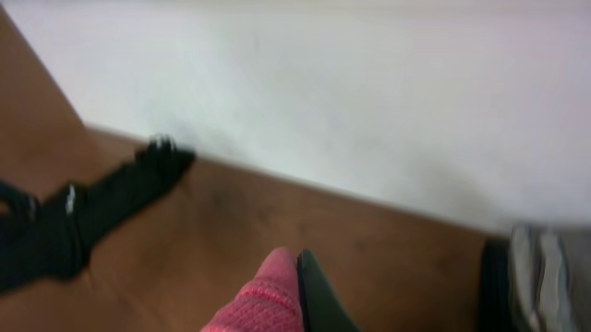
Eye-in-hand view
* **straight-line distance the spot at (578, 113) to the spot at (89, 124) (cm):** 113.1
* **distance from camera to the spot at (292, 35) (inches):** 17.3
